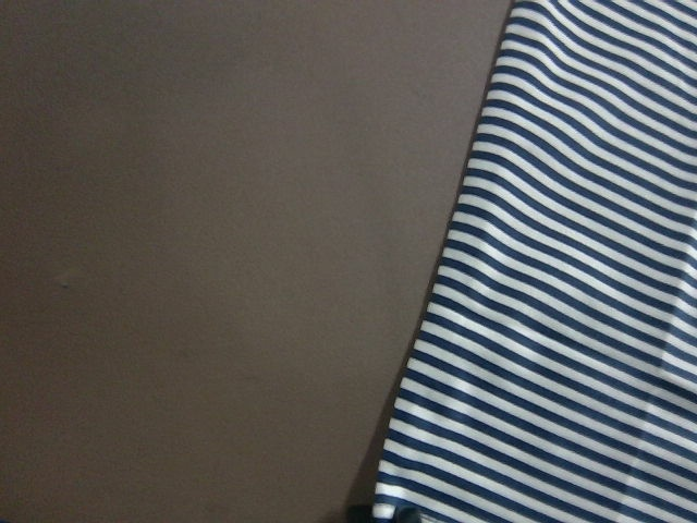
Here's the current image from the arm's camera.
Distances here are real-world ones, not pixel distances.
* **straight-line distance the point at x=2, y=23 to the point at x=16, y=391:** 12.0 cm.
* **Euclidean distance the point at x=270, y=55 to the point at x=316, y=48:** 1.6 cm.
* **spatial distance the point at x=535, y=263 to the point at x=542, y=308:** 1.7 cm.
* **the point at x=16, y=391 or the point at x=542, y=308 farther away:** The point at x=542, y=308.
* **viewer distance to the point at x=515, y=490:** 17.7 cm.
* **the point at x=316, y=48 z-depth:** 18.0 cm.
